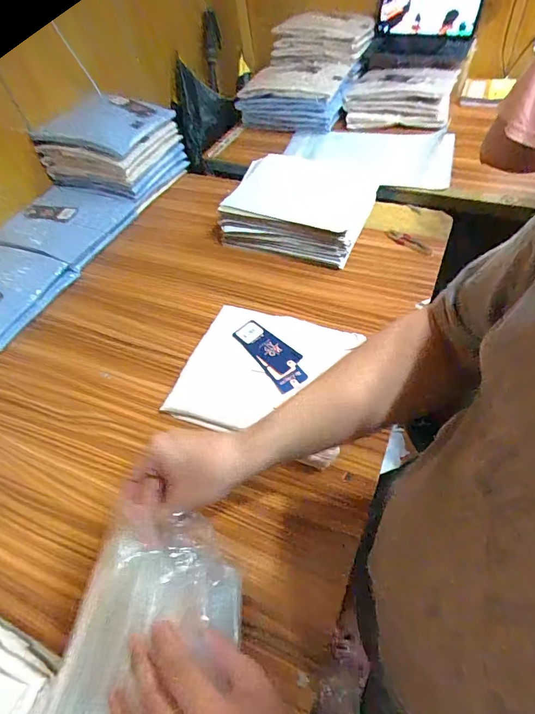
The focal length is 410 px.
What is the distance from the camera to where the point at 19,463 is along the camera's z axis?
1.891ft

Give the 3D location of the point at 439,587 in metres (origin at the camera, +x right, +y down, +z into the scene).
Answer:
(0.114, 0.152, 0.270)

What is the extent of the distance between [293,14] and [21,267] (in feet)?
3.22

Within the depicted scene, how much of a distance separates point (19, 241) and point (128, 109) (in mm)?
370

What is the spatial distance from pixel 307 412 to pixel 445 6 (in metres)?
1.29

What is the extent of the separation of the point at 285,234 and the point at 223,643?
626 mm

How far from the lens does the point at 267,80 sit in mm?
1049

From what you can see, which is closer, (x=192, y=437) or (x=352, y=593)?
(x=192, y=437)

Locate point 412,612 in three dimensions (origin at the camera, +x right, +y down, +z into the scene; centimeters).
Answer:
(10.5, 18.5, 29.6)

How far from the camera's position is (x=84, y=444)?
23.11 inches

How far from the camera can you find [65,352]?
0.70 meters

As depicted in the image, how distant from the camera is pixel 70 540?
50.7 centimetres

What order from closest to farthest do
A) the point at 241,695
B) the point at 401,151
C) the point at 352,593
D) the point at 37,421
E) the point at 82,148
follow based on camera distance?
the point at 241,695 → the point at 352,593 → the point at 37,421 → the point at 82,148 → the point at 401,151

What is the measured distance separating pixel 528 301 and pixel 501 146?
2.017 feet

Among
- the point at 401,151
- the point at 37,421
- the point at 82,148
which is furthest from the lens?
the point at 401,151

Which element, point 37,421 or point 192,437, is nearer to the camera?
point 192,437

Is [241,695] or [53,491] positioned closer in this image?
[241,695]

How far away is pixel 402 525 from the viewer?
35.4 centimetres

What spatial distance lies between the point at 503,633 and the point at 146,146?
3.203 ft

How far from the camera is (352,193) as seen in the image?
105.9 cm

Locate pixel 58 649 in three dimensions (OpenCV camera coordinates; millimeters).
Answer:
(-224, 313, 438)

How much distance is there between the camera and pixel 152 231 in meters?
0.87

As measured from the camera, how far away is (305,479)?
53.3 cm
